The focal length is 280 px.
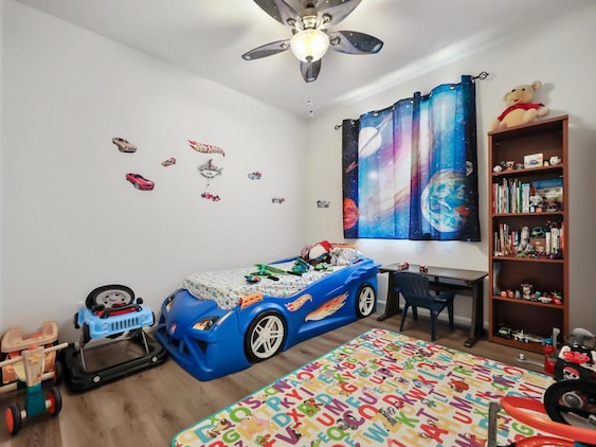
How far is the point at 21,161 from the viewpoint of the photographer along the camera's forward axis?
6.76ft

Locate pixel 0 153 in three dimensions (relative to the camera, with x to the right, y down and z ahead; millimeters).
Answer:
(-2211, -522, 1944)

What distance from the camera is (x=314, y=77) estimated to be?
107 inches

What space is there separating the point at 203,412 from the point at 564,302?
2.81 m

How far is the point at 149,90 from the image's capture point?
278cm

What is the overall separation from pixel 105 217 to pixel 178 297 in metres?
1.00

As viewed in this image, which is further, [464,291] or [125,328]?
[464,291]

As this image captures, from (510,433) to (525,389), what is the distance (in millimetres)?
568

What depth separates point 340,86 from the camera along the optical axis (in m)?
3.59

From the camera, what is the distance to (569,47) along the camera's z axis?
2.54m

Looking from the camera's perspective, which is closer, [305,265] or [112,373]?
[112,373]

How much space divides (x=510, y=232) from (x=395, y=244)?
122 cm

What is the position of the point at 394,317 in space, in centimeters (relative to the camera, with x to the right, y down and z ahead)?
(114, 112, 340)

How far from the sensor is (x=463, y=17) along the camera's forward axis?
248cm

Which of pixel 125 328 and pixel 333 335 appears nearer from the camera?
pixel 125 328

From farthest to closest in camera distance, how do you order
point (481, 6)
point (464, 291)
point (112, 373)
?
1. point (464, 291)
2. point (481, 6)
3. point (112, 373)

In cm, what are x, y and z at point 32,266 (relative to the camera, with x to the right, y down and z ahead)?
(-212, 34, 210)

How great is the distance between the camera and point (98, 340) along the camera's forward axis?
8.10 feet

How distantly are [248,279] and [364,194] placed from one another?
81.5 inches

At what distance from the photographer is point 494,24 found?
2603 millimetres

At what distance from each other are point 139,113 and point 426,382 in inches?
134

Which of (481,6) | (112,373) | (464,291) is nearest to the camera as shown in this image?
(112,373)

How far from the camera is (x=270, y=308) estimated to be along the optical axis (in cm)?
234
